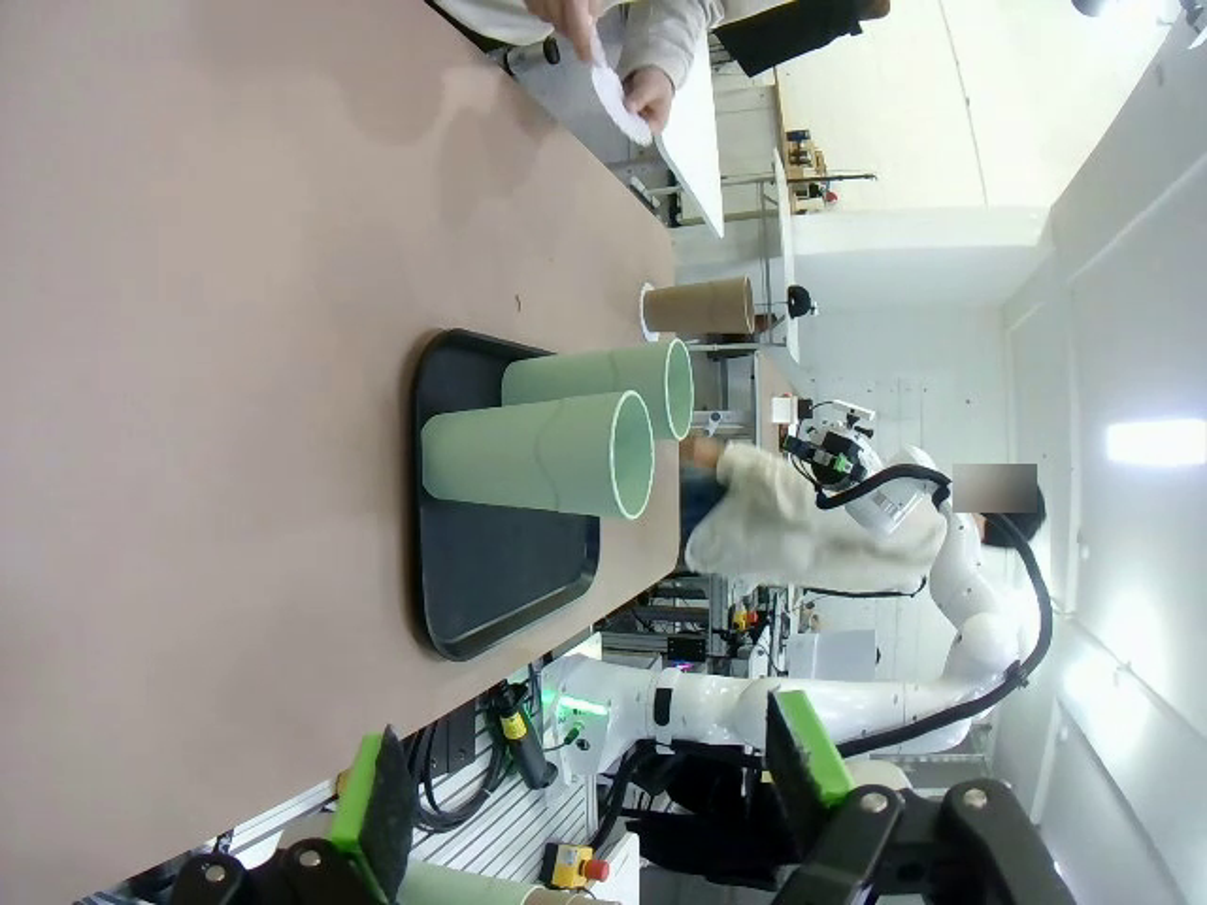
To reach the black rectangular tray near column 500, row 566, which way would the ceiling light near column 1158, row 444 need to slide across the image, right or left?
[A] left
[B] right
A
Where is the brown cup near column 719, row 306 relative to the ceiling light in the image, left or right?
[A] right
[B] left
B
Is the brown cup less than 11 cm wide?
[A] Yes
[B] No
A
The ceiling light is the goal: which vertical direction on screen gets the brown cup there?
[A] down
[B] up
A
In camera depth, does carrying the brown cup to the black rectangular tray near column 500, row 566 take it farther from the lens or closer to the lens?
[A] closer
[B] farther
A
